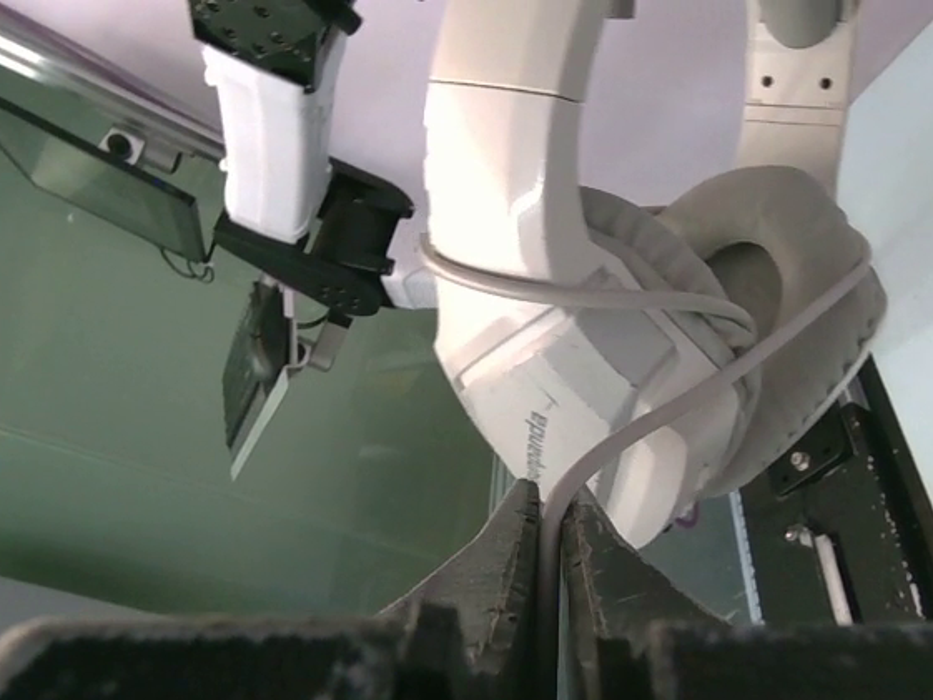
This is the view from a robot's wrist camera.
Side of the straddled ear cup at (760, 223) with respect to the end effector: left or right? right
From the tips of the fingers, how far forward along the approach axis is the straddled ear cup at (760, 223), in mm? 128 millimeters
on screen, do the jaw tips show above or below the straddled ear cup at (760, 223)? below
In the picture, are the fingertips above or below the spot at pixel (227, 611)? above
